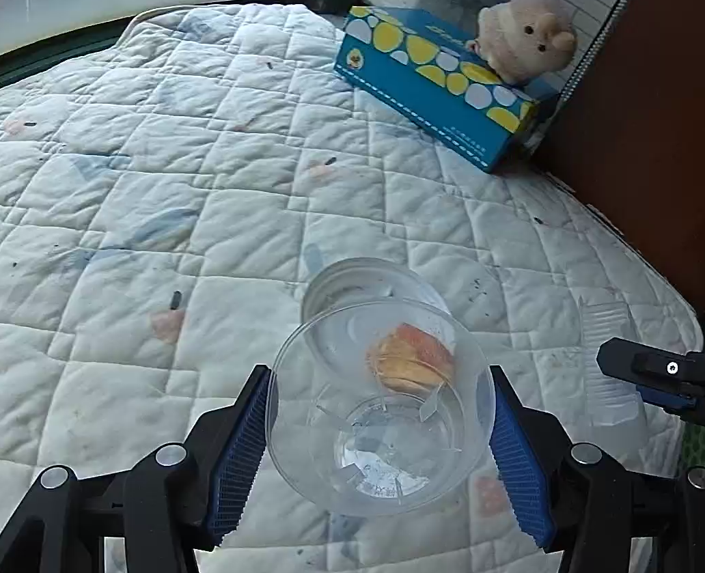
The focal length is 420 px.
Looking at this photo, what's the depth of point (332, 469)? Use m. The camera is 0.11 m from point (332, 469).
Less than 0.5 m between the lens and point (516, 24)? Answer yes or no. yes
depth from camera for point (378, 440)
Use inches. I'd estimate 5 in.
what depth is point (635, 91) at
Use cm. It's roughly 33 cm from the lens.
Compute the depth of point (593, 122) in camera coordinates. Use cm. Maybe 38 cm.
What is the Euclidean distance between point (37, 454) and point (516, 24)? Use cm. roughly 47 cm
